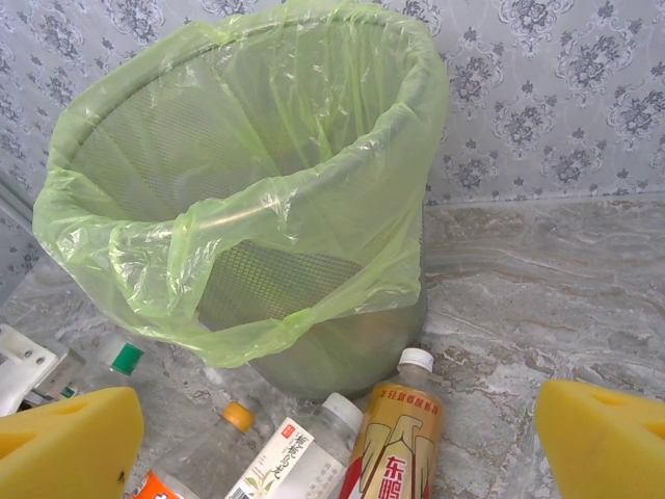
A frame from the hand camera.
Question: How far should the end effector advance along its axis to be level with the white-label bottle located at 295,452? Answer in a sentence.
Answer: Depth-wise, along the approach, the white-label bottle located at 295,452 lies in front of the fingers by 6.4 inches.

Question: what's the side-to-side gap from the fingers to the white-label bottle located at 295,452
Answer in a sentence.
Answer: The arm's lateral step to align the jaws with the white-label bottle located at 295,452 is 1.3 inches to the left.

